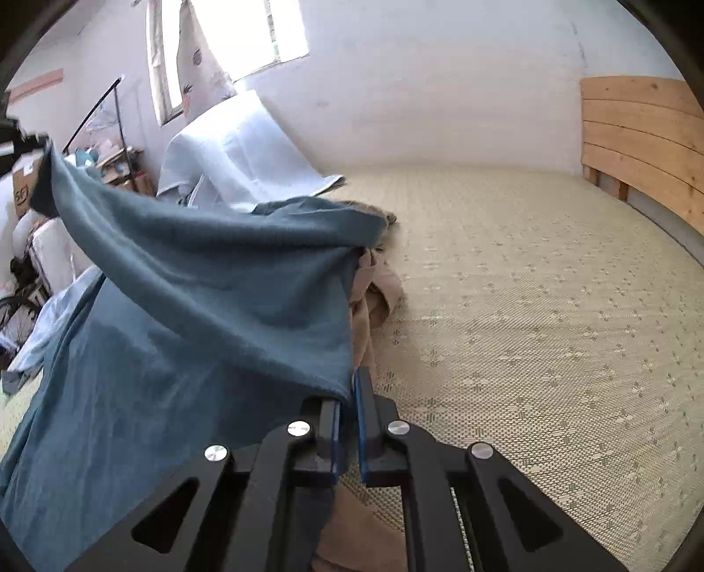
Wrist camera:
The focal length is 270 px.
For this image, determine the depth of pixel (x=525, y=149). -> About 75.8 cm.
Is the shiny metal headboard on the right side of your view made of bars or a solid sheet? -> Neither, as the headboard on the right is made of wooden planks, not metal.
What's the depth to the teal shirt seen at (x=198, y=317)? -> About 11.2 cm.
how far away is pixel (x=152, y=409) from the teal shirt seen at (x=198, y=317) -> About 7.7 cm.
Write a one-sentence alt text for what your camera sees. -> A robot gripper holds a piece of cloth above a bed with a patterned woven surface, with more clothes lying nearby.
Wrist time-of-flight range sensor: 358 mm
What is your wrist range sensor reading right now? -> 358 mm
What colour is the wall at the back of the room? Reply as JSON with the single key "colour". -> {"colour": "white"}
